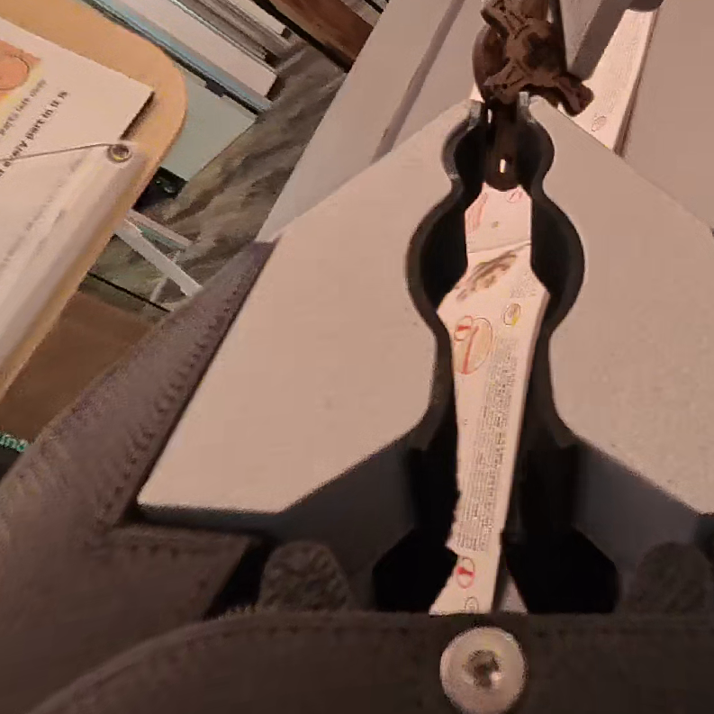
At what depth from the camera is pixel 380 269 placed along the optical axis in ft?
0.304

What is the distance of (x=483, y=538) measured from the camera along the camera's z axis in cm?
25.3

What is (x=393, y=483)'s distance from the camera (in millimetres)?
76

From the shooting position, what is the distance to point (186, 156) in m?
4.847

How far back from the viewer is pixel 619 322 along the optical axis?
80 millimetres

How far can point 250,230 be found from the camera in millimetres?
3344
